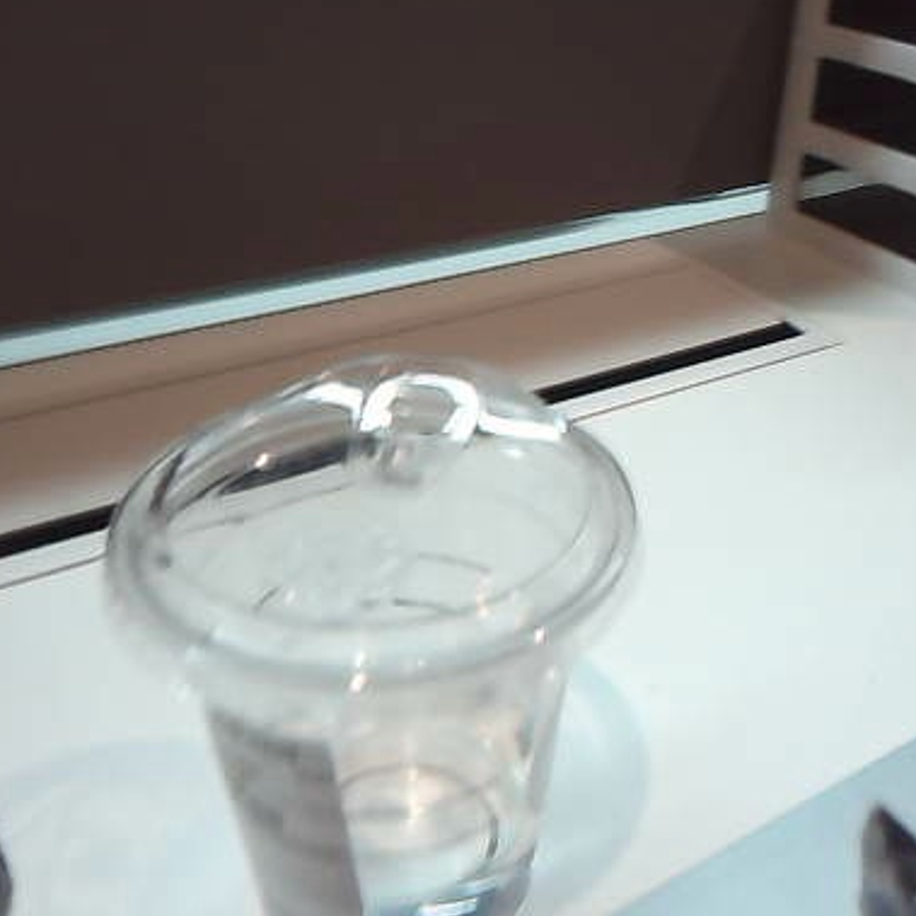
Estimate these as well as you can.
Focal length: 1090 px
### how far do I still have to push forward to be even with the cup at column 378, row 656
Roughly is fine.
7 cm

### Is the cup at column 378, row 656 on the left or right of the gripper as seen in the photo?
left

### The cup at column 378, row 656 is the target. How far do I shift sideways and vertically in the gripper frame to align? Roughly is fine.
left: 2 cm / down: 4 cm

